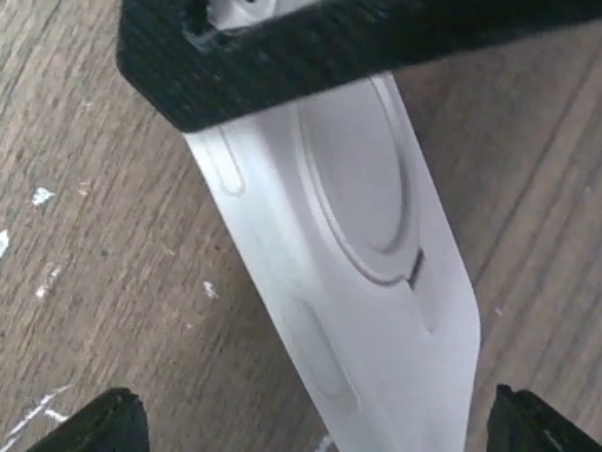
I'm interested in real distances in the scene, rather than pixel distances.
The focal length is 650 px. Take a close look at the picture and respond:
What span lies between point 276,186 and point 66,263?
8.2 cm

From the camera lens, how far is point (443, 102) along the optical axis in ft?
0.591

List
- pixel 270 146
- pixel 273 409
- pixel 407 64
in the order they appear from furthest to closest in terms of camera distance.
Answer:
pixel 273 409 → pixel 270 146 → pixel 407 64

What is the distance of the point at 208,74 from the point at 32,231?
9.0 centimetres

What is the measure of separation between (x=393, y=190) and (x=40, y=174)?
3.22 inches

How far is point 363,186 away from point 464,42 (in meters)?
0.057

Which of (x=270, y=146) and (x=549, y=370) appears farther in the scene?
(x=549, y=370)

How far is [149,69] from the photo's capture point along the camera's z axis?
86 mm

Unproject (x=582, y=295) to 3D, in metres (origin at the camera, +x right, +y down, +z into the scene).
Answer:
(0.091, 0.022, 0.211)

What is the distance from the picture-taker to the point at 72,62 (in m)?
0.148

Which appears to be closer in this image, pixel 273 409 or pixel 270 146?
pixel 270 146

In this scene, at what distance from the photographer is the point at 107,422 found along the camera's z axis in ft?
0.260

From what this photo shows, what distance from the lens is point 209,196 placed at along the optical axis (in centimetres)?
16.5

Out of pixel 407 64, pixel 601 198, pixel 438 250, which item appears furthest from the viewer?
pixel 601 198

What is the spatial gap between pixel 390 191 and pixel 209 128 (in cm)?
5.3

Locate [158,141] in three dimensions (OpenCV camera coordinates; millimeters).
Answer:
(-35, -21, 158)

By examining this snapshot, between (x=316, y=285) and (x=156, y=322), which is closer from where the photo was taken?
(x=316, y=285)

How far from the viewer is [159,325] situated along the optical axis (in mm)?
169

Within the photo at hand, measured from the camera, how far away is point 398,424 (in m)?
0.117

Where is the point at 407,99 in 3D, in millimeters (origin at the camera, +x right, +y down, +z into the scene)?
(29, -35, 176)

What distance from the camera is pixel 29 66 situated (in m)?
0.146

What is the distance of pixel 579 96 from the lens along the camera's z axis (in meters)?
0.194

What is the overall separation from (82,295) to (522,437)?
11.4cm
